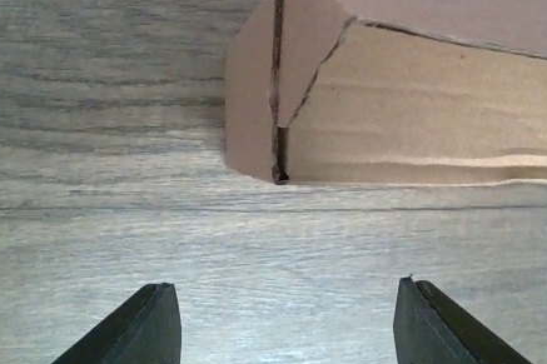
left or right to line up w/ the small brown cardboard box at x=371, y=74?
right
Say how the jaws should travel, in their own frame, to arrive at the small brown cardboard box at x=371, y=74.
right 2.0 cm; up 3.5 cm; forward 3.9 cm
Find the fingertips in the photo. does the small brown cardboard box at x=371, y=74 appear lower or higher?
higher
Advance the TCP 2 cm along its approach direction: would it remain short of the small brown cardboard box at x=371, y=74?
yep
